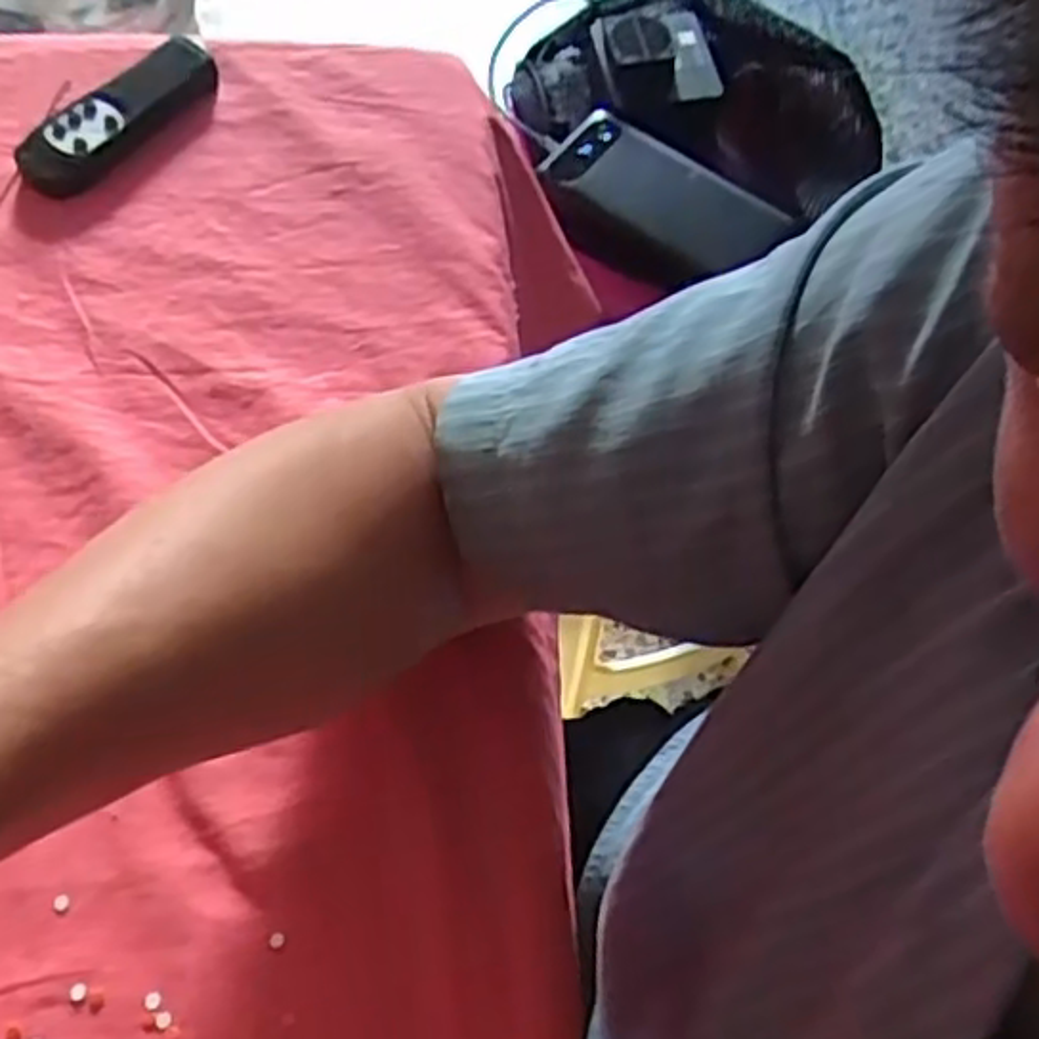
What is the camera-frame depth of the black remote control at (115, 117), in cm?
56.5
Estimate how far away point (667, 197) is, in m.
0.678
